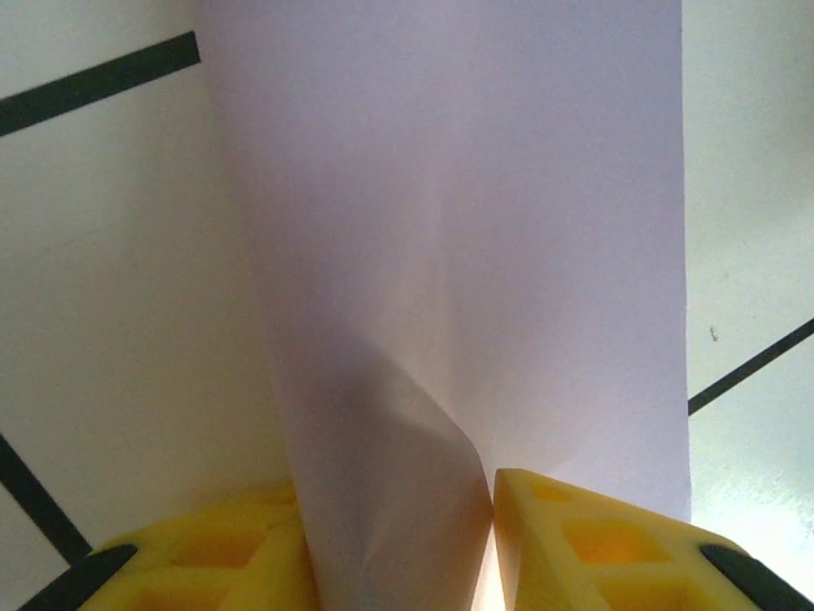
Question: How far ahead of your fingertips is the paper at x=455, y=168, counting only the way the gripper faces? Reply in plain English.
Answer: 0.016 metres ahead.

Question: sideways and vertical correction to aim the gripper at the paper? Reply in plain English.
Answer: Shift 0.007 metres to the right and 0.056 metres up.

